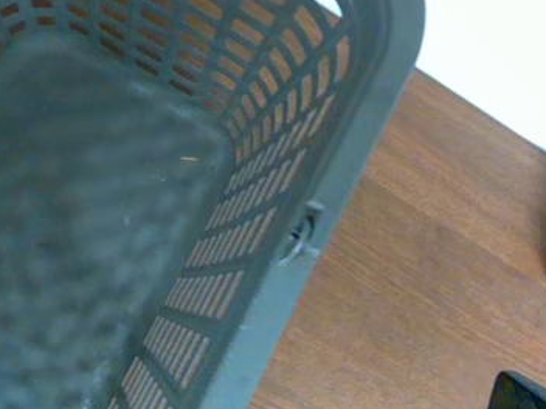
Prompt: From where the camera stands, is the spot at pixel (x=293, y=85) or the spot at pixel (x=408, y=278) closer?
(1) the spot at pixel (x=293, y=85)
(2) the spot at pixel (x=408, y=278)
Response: 1

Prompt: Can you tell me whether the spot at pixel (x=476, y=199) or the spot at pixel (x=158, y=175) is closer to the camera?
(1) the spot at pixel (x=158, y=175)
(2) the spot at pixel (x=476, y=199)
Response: 1

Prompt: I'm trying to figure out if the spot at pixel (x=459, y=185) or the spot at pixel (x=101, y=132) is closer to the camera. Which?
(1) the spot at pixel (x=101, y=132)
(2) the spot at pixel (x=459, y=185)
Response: 1

